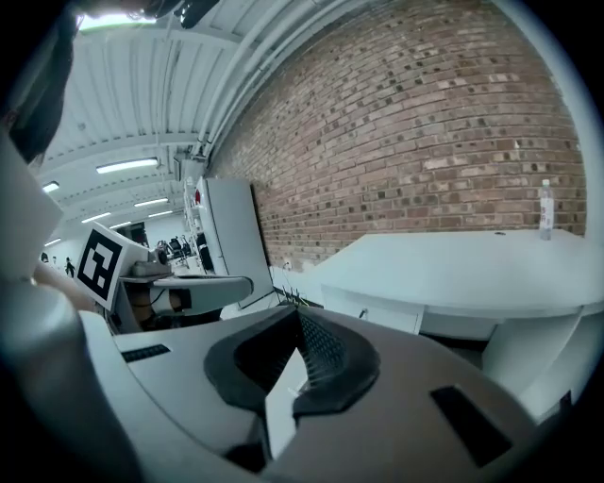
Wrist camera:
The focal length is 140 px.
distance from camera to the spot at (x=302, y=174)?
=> About 109.6 cm.
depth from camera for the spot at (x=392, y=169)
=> About 65.4 cm.
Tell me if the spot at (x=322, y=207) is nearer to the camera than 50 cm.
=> No.
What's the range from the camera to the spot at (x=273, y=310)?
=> About 9.5 cm.
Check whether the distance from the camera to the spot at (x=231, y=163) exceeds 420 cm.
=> No.
